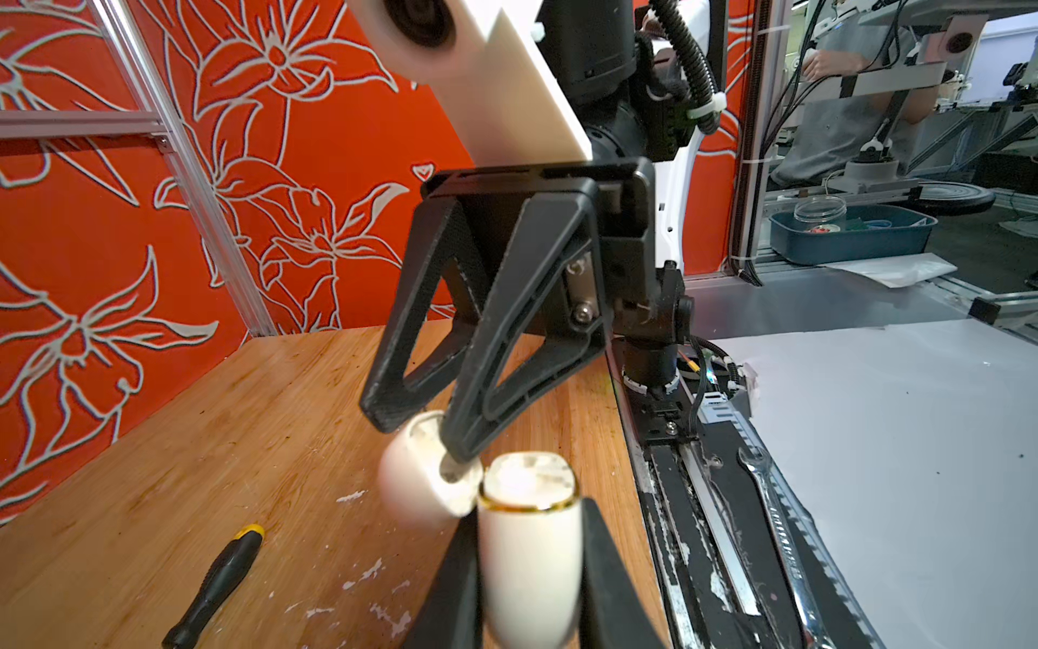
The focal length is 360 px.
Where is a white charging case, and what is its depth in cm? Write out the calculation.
Location: (527, 574)
Opposite edges: (480, 551), (582, 548)
Size in the image = √((582 − 480)² + (551 − 548)²) = 102 px
True size ≈ 2.0 cm
Distance from the camera = focal length × true size ÷ size in the image = 360 × 2.0 ÷ 102 = 7.1 cm
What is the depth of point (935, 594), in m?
0.247
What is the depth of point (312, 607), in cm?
29.4
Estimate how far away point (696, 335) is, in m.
0.555
